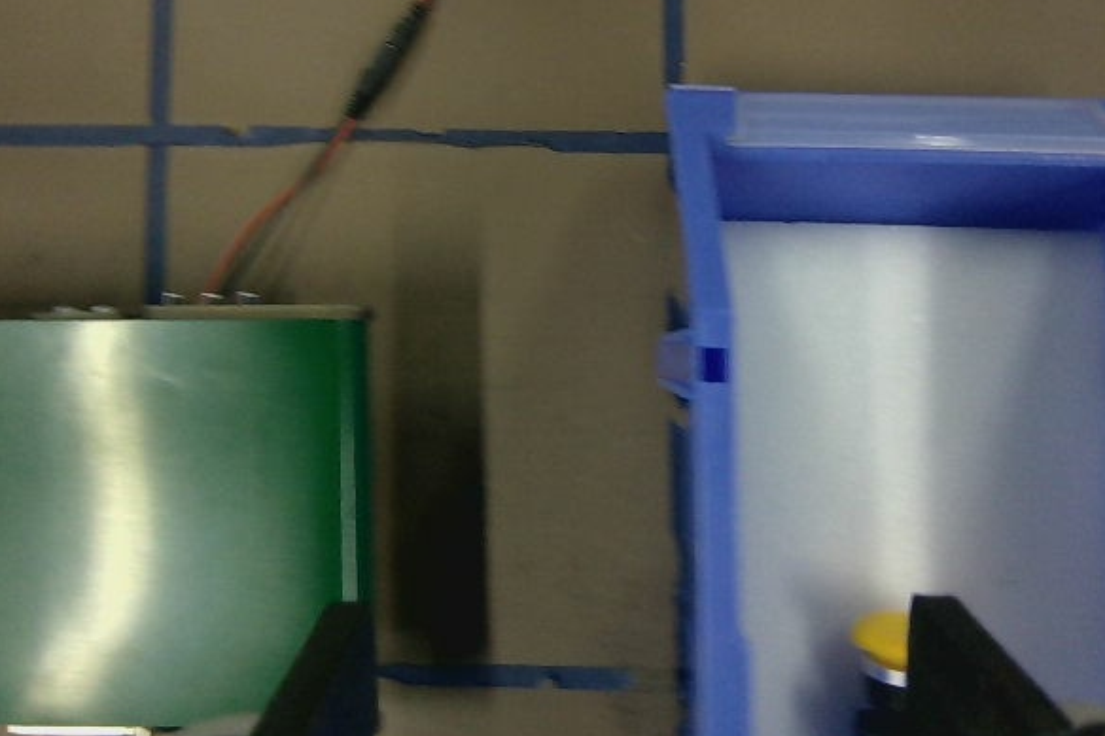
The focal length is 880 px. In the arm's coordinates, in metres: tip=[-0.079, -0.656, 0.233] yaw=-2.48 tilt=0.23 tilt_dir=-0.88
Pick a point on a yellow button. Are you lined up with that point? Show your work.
Yellow button: pixel (880, 634)
Where the gripper would land: (606, 493)
Error right in the image ≈ 0.106 m
Error up in the image ≈ -0.053 m
Image right, in the arm's axes = (cos(yaw), sin(yaw)) = (cos(-2.48), sin(-2.48)) = (-0.789, -0.614)
Image up, in the arm's axes = (-sin(yaw), cos(yaw)) = (0.614, -0.789)
Move = error right × image right + error up × image up = 0.106 × (-0.789, -0.614) + (-0.053) × (0.614, -0.789) = (-0.116, -0.023) m
Target = tip + move = (-0.079, -0.656) + (-0.116, -0.023) = (-0.195, -0.679) m
Distance to move = √((-0.116)² + (-0.023)²) = 0.118 m
Lined up (within 0.02 m)? 0.118 ≥ 0.02, so no
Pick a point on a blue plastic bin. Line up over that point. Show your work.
Blue plastic bin: pixel (935, 161)
Where the gripper would land: (606, 493)
Error right in the image ≈ 0.128 m
Error up in the image ≈ 0.129 m
Image right, in the arm's axes = (cos(yaw), sin(yaw)) = (cos(-2.48), sin(-2.48)) = (-0.789, -0.614)
Image up, in the arm's axes = (-sin(yaw), cos(yaw)) = (0.614, -0.789)
Move = error right × image right + error up × image up = 0.128 × (-0.789, -0.614) + 0.129 × (0.614, -0.789) = (-0.022, -0.180) m
Target = tip + move = (-0.079, -0.656) + (-0.022, -0.180) = (-0.101, -0.836) m
Distance to move = √((-0.022)² + (-0.180)²) = 0.181 m
Lined up before the move (within 0.02 m)? 0.181 ≥ 0.02, so no
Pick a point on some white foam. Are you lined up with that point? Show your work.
White foam: pixel (928, 439)
Where the gripper would land: (606, 493)
Error right in the image ≈ 0.133 m
Error up in the image ≈ 0.022 m
Image right, in the arm's axes = (cos(yaw), sin(yaw)) = (cos(-2.48), sin(-2.48)) = (-0.789, -0.614)
Image up, in the arm's axes = (-sin(yaw), cos(yaw)) = (0.614, -0.789)
Move = error right × image right + error up × image up = 0.133 × (-0.789, -0.614) + 0.022 × (0.614, -0.789) = (-0.091, -0.099) m
Target = tip + move = (-0.079, -0.656) + (-0.091, -0.099) = (-0.170, -0.755) m
Distance to move = √((-0.091)² + (-0.099)²) = 0.134 m
Lined up (within 0.02 m)? 0.134 ≥ 0.02, so no
